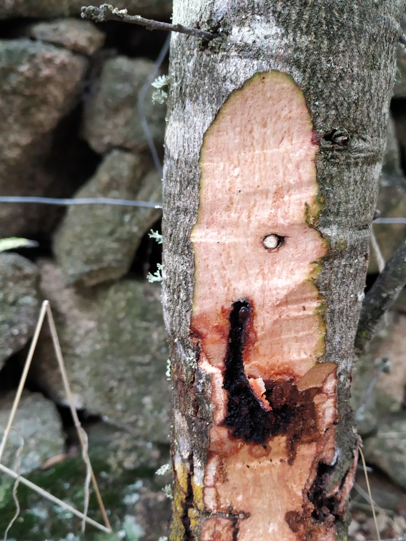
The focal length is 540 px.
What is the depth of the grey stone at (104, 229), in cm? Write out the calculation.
Edges: (145, 157), (71, 283)
True span ~ 15.6 cm
Span in the image = sqrt((145 - 71)**2 + (283 - 157)**2) = 146 px
Distance = focal length * true span / span in the image = 540 * 15.6 / 146 = 57.7 cm
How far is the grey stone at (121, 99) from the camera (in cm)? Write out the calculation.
Edges: (122, 55), (122, 149)
True span ~ 9.6 cm
Span in the image = 149 - 55 = 94 px
Distance = focal length * true span / span in the image = 540 * 9.6 / 94 = 55.1 cm
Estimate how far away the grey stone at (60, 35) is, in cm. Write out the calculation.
Edges: (32, 24), (101, 46)
True span ~ 6.7 cm
Span in the image = sqrt((101 - 32)**2 + (46 - 24)**2) = 72 px
Distance = focal length * true span / span in the image = 540 * 6.7 / 72 = 50.2 cm
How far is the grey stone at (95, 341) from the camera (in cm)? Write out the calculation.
Edges: (141, 281), (142, 437)
True span ~ 17.4 cm
Span in the image = sqrt((142 - 141)**2 + (437 - 281)**2) = 156 px
Distance = focal length * true span / span in the image = 540 * 17.4 / 156 = 60.2 cm
